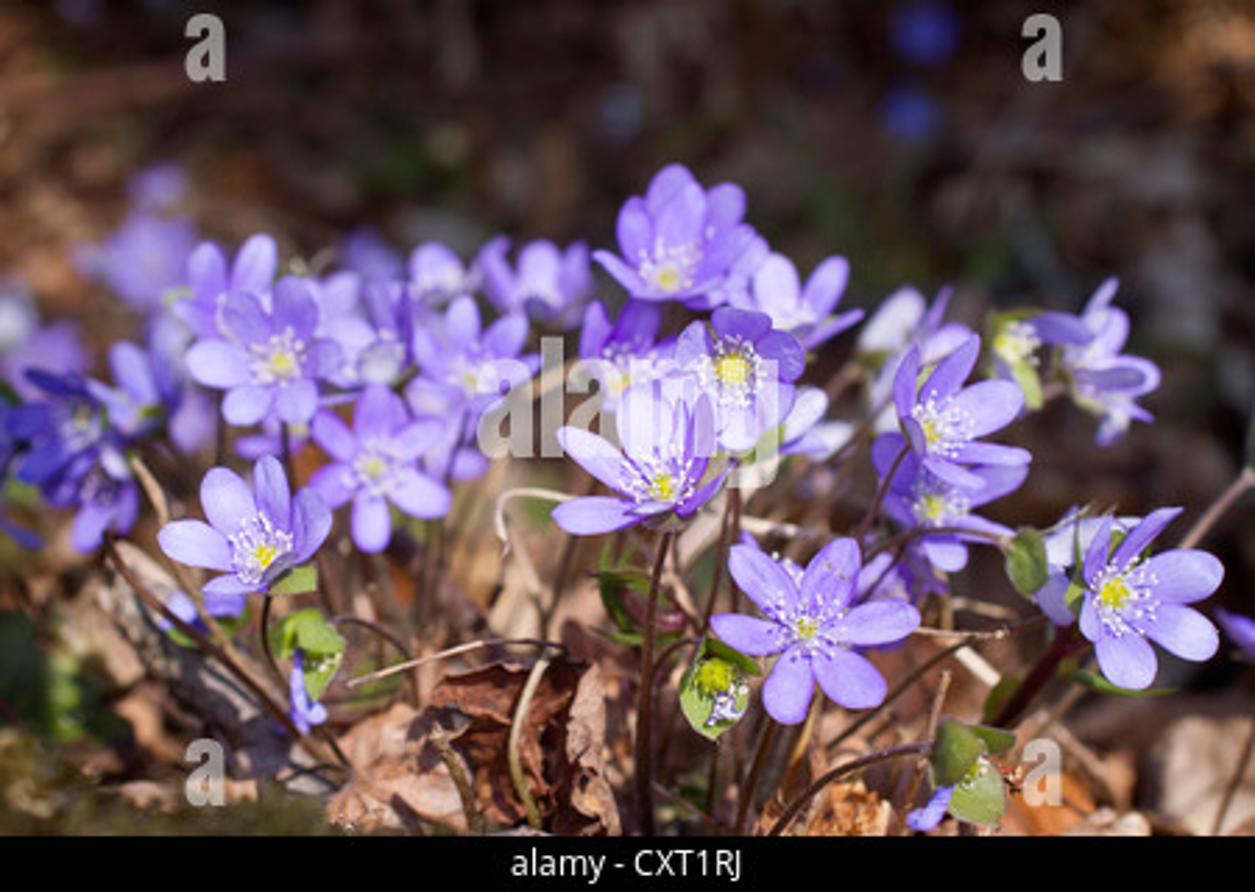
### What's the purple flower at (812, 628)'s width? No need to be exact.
Roughly 3 centimetres.

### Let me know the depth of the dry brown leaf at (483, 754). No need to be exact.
31 centimetres or so.

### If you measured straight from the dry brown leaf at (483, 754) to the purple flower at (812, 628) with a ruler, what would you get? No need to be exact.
Just about 7 centimetres.

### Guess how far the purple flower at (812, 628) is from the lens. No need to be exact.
Close to 28 centimetres.

